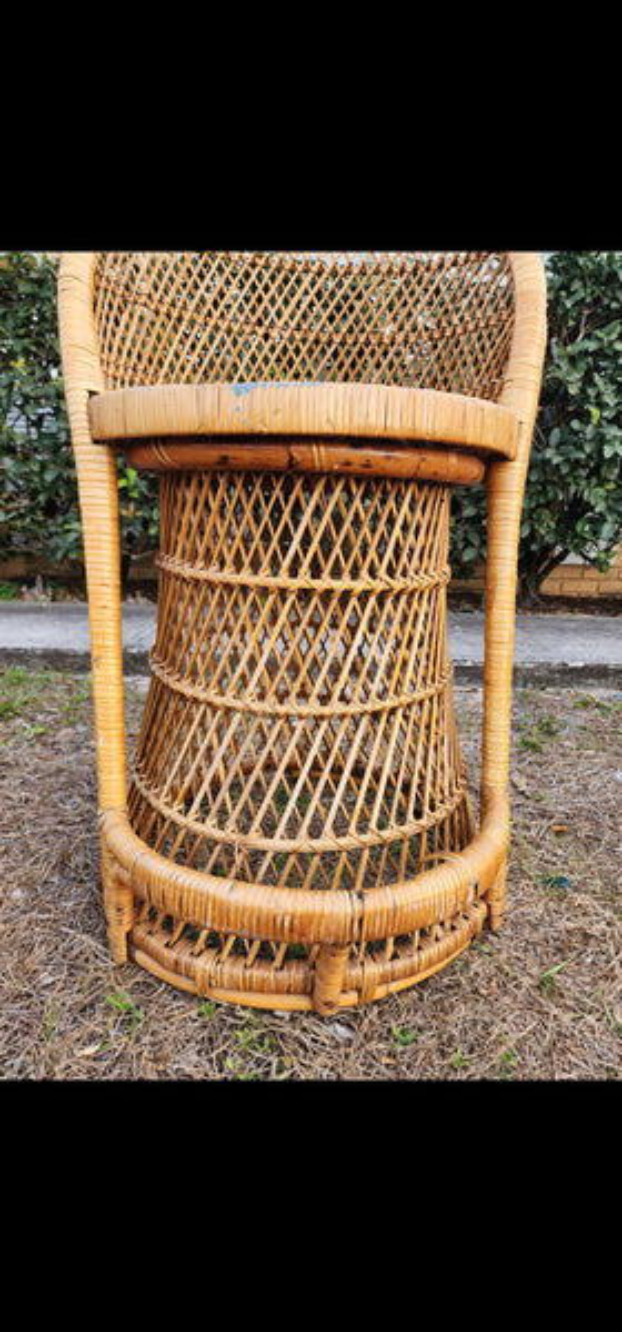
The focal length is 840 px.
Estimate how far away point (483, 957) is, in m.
0.784
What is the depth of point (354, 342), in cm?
90.0
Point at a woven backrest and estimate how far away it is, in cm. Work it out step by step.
Location: (307, 318)
Opposite edges: (98, 314), (512, 323)
Apparent span = sqrt((512 - 98)**2 + (323 - 314)**2) = 414 px
Real span ~ 43.0 cm
Depth = focal length * real span / apparent span = 840 * 43.0 / 414 = 87.2 cm
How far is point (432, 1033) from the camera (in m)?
0.692
